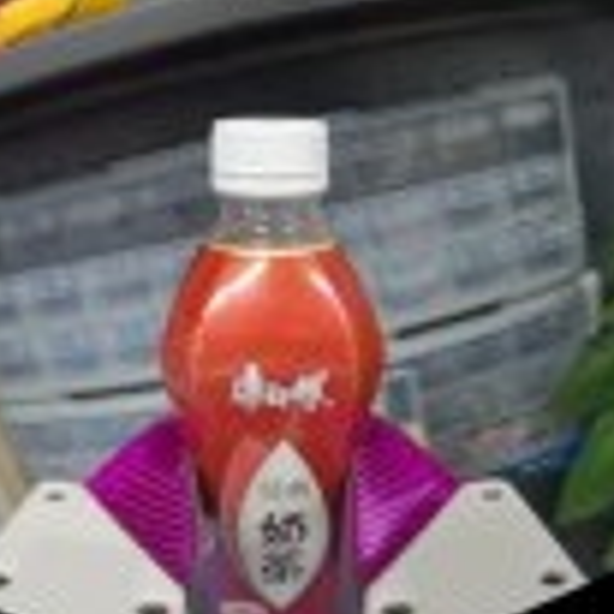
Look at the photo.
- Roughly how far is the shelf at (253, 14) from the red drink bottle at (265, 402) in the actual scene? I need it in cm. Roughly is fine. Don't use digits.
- Nineteen centimetres.
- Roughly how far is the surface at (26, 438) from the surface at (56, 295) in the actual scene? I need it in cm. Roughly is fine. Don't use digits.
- Sixteen centimetres.
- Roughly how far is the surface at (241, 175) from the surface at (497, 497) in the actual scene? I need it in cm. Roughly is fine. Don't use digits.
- Eight centimetres.
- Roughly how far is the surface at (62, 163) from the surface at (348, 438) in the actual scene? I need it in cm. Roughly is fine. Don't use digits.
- Fifty-two centimetres.
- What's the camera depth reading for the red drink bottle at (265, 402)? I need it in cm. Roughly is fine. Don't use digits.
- Ten centimetres.
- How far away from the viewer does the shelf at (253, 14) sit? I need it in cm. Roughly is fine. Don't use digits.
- Twenty-one centimetres.
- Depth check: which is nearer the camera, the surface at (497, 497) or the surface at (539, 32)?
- The surface at (497, 497).
